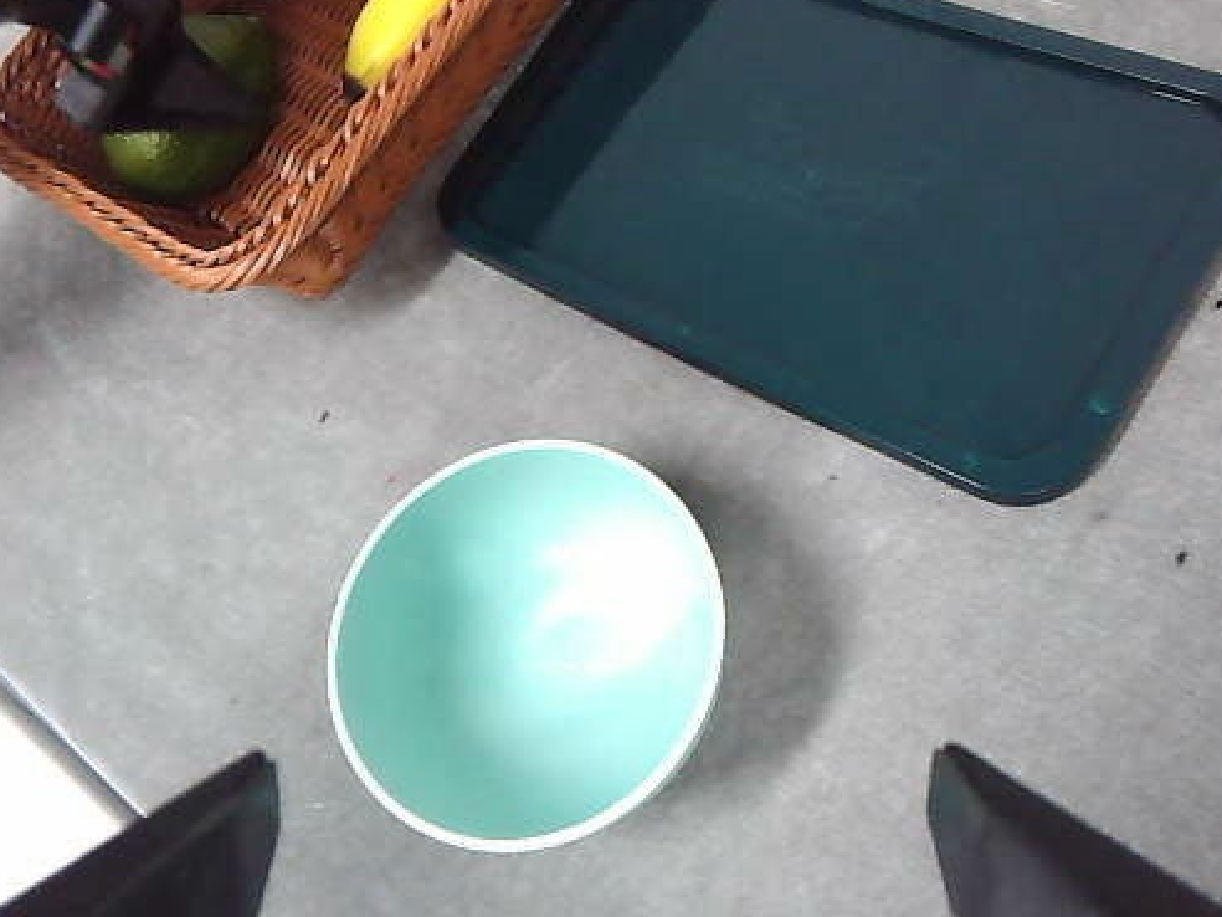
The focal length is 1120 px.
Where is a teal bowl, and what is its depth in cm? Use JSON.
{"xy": [530, 620], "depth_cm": 37.8}
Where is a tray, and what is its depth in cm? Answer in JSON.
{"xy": [935, 222], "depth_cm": 38.5}
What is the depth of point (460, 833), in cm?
30.2
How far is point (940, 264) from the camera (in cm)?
37.9
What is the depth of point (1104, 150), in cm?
37.5
